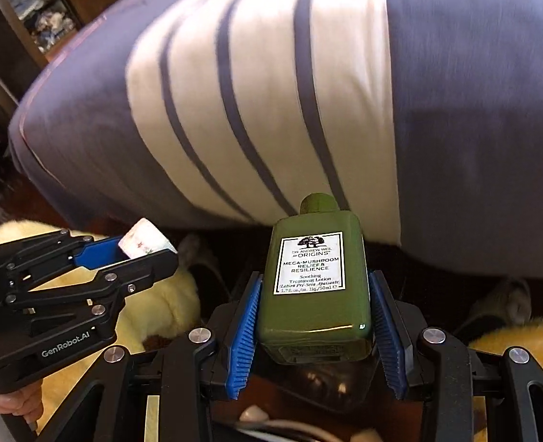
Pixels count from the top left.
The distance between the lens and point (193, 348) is 7.5 cm.
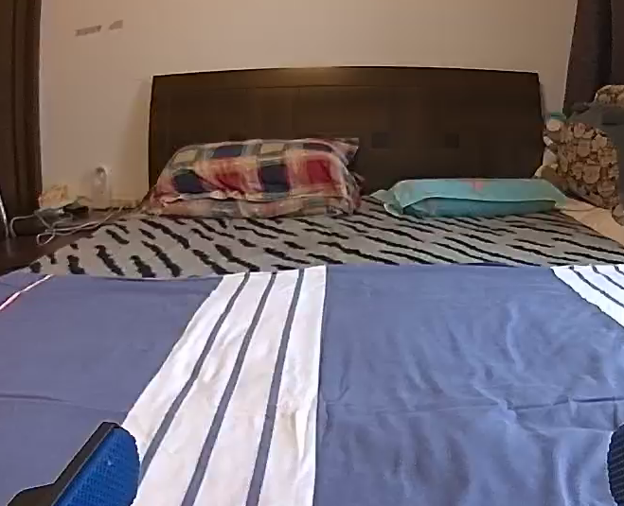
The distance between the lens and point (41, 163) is 228.5 cm.
